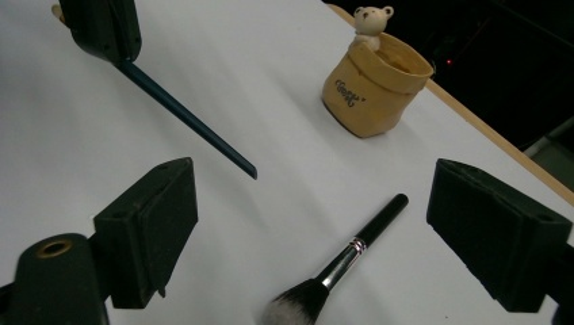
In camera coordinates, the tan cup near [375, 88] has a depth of 0.258 m.
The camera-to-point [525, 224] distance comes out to 0.063 m.
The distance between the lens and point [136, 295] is 0.065 m.
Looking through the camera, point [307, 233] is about 0.199 m away.
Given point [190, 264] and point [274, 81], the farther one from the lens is point [274, 81].
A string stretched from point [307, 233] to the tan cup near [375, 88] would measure 0.143 m.
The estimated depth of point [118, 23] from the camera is 0.151 m.
